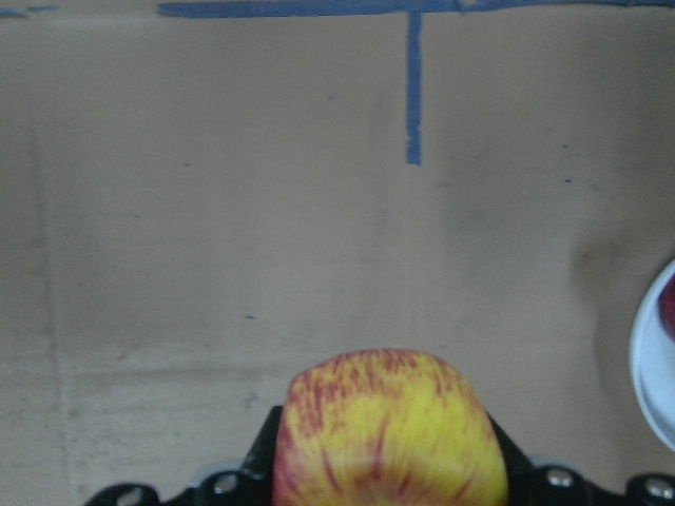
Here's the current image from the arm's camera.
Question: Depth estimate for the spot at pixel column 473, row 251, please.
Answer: 34.2cm

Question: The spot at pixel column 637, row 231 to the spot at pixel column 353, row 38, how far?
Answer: 23.9cm

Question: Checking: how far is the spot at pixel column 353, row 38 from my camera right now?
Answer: 31.8cm

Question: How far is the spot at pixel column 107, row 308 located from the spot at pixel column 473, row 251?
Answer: 25.5cm

